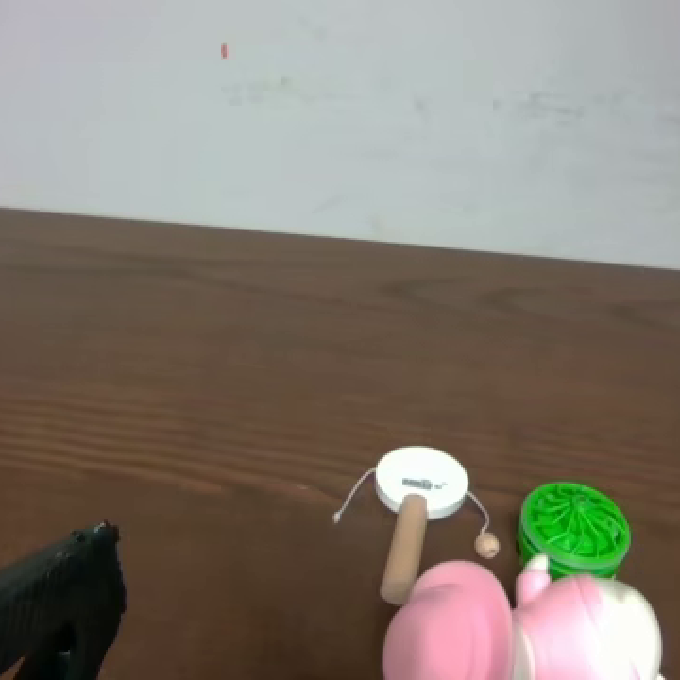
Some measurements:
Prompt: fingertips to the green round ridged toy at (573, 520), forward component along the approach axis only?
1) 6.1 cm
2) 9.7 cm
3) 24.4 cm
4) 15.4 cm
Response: 4

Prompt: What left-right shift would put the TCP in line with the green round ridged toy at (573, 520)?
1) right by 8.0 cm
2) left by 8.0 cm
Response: 1

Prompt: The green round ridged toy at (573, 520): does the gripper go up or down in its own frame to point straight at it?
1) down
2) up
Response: 1

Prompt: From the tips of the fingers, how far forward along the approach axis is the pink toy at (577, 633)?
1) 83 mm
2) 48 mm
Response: 1

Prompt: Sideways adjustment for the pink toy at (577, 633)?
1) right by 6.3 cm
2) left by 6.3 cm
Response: 1

